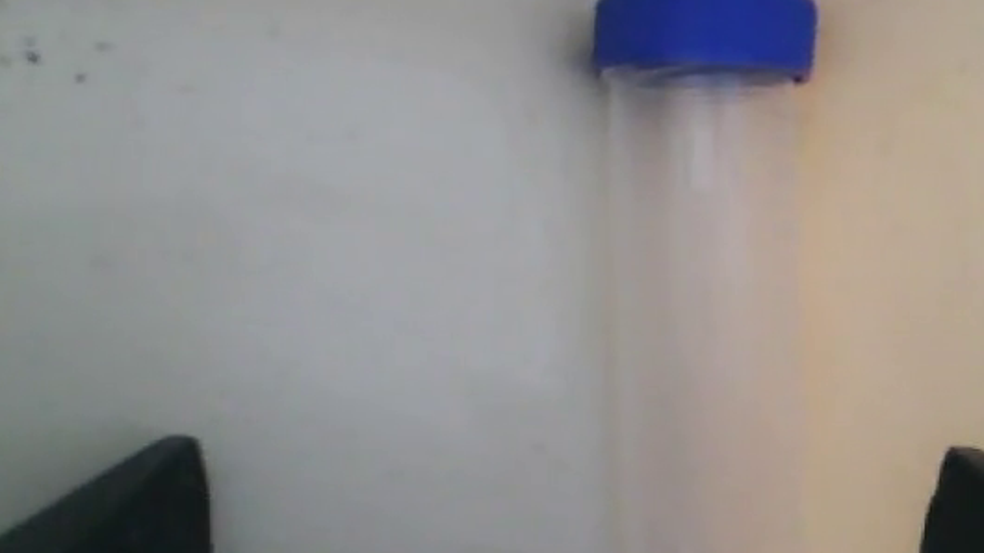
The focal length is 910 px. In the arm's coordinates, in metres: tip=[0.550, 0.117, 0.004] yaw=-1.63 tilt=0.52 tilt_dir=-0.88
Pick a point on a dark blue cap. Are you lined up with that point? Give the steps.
Dark blue cap: at (697, 23)
Spot straight below the gripper: (544, 488)
Error right in the picture ≈ 0.012 m
Error up in the picture ≈ 0.064 m
Picture right, in the arm's axes = (cos(yaw), sin(yaw)) = (cos(-1.63), sin(-1.63)) = (-0.059, -0.998)
Picture up, in the arm's axes = (-sin(yaw), cos(yaw)) = (0.998, -0.059)
Move = error right × picture right + error up × picture up = 0.012 × (-0.059, -0.998) + 0.064 × (0.998, -0.059) = (0.063, -0.016) m
Target = tip + move = (0.550, 0.117) + (0.063, -0.016) = (0.613, 0.101) m
Length of the move = √(0.063² + (-0.016)²) = 0.065 m
Lined up (within 0.02 m)? 0.065 ≥ 0.02, so no
